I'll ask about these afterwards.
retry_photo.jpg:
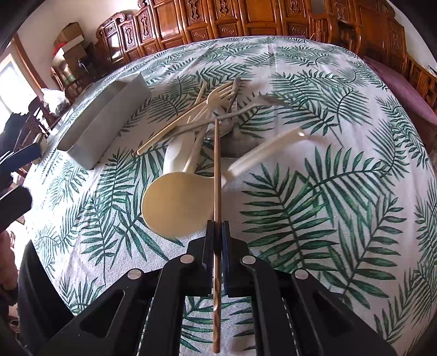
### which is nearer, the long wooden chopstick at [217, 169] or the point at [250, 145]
the long wooden chopstick at [217, 169]

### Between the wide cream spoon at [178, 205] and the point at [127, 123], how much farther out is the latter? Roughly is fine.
approximately 12cm

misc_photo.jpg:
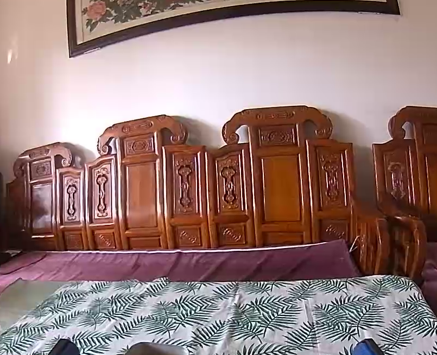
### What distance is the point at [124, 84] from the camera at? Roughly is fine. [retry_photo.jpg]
approximately 29cm

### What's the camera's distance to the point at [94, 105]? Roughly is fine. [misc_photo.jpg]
approximately 181cm

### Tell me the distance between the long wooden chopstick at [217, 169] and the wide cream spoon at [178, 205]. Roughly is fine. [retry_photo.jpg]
approximately 4cm

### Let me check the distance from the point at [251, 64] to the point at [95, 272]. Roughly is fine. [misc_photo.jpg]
approximately 123cm

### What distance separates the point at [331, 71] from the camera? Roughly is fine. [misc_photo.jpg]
approximately 152cm

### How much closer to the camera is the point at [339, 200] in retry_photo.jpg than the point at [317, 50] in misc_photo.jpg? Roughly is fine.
140cm

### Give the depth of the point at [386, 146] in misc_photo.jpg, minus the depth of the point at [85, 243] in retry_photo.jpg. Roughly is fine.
130cm

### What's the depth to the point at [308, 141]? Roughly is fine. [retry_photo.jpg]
approximately 15cm

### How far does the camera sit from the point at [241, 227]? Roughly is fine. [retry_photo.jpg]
approximately 13cm

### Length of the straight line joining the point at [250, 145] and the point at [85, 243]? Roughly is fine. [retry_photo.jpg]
approximately 23cm

